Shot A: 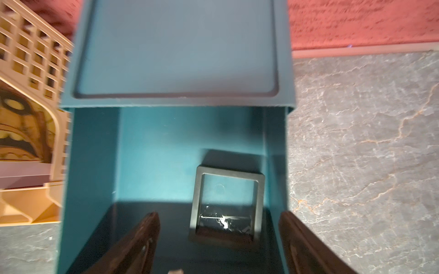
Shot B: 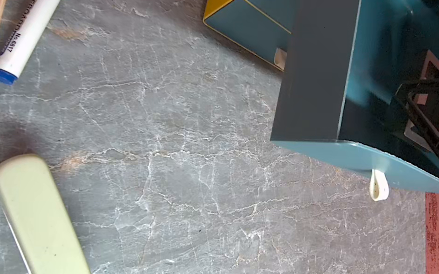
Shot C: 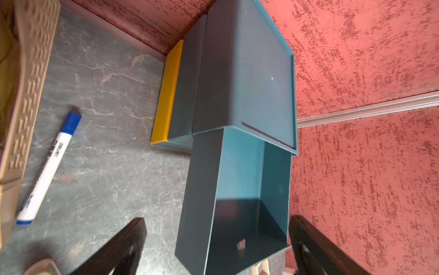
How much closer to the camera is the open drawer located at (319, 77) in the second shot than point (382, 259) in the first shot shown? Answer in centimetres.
8.9
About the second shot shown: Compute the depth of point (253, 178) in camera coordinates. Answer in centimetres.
38.5
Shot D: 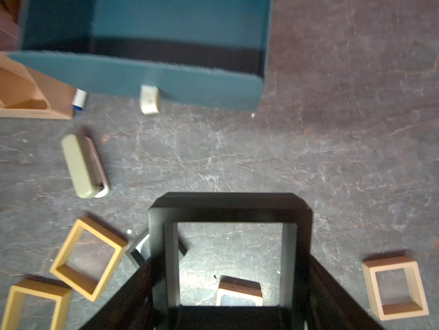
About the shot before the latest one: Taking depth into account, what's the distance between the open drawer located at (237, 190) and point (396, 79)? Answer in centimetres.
54.9
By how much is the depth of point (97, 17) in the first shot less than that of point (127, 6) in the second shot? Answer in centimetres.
17.9
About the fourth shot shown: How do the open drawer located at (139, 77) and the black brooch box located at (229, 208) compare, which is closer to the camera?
black brooch box
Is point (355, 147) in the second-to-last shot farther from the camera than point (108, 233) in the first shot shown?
Yep
